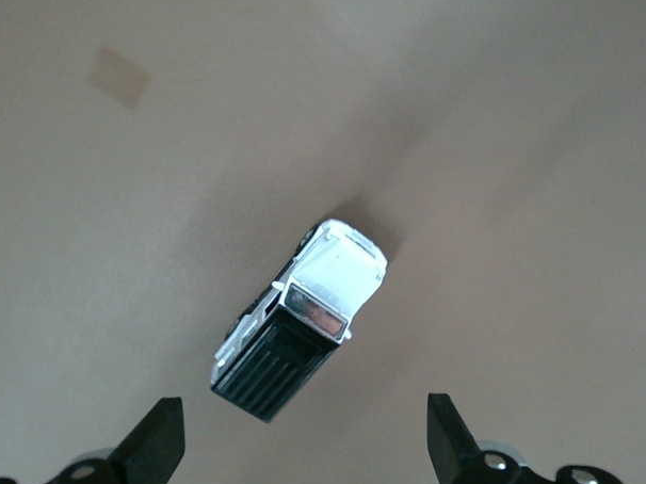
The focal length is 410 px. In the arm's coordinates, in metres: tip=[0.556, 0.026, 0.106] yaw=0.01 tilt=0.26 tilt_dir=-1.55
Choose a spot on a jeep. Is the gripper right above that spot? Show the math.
Jeep: pixel (307, 316)
Going straight down, the gripper lands at: (315, 309)
Gap right in the image ≈ -0.004 m
Gap up in the image ≈ -0.002 m
Image right, in the arm's axes = (cos(yaw), sin(yaw)) = (cos(0.01), sin(0.01)) = (1.000, 0.010)
Image up, in the arm's axes = (-sin(yaw), cos(yaw)) = (-0.010, 1.000)
Move = gap right × image right + gap up × image up = -0.004 × (1.000, 0.010) + (-0.002) × (-0.010, 1.000) = (-0.004, -0.002) m
New position = tip + move = (0.556, 0.026) + (-0.004, -0.002) = (0.552, 0.024) m
Distance to move = √((-0.004)² + (-0.002)²) = 0.004 m
Lined up (within 0.02 m)? 0.004 < 0.02, so yes
